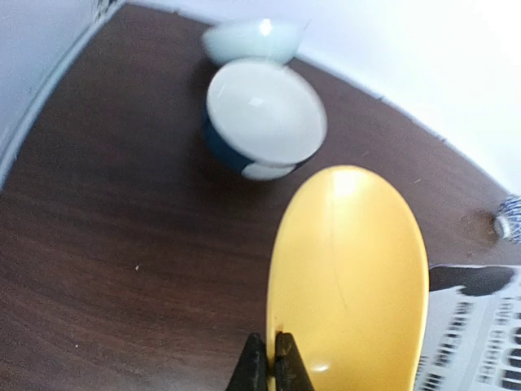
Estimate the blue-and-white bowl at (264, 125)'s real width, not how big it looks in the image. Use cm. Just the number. 9.8
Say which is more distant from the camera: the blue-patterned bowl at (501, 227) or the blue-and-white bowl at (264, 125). blue-patterned bowl
